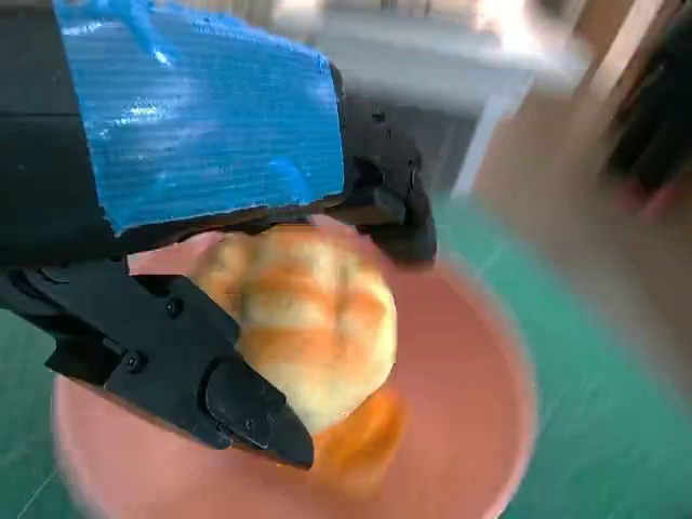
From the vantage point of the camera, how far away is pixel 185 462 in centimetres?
19.1

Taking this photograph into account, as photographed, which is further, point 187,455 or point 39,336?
point 39,336

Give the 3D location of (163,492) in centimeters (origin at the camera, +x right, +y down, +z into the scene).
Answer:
(-7.3, 9.4, 17.0)

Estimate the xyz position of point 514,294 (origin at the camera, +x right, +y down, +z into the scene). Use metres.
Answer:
(0.157, 0.030, 0.392)

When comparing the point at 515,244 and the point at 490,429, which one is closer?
the point at 490,429

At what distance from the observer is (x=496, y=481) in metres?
0.164

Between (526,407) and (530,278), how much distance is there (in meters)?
0.254

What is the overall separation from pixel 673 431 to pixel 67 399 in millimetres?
367

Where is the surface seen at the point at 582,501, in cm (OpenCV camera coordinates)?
(13.9, 14.0, 24.6)

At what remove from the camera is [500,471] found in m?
0.168

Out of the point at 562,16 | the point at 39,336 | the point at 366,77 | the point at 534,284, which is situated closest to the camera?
the point at 39,336

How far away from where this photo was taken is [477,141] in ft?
3.581

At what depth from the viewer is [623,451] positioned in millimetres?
276

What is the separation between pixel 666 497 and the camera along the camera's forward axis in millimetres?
255

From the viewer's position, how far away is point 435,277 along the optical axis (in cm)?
25.2

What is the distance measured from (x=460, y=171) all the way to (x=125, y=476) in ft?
3.713

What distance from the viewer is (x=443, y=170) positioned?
1207 millimetres

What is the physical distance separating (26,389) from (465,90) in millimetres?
1014

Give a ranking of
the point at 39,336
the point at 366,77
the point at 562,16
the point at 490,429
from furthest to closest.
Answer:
the point at 562,16 → the point at 366,77 → the point at 39,336 → the point at 490,429

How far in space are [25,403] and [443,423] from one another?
0.775 feet

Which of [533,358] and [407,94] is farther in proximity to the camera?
[407,94]

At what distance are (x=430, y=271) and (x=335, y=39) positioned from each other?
0.846m

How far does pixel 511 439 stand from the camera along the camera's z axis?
0.587 ft
